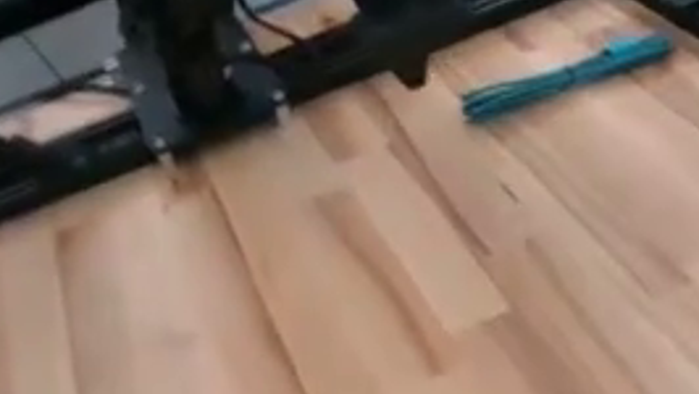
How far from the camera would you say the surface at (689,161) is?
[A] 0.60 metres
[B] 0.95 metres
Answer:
A
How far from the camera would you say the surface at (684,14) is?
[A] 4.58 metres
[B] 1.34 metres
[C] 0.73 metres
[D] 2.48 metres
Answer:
C
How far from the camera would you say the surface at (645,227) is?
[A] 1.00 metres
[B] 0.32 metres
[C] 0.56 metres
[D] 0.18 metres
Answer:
C
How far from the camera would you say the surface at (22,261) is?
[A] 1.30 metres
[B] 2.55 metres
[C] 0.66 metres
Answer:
C
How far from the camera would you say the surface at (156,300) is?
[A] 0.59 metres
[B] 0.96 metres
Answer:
A
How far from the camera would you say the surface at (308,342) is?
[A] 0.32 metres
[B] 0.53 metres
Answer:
B
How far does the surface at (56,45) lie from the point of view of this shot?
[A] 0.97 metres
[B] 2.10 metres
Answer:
A
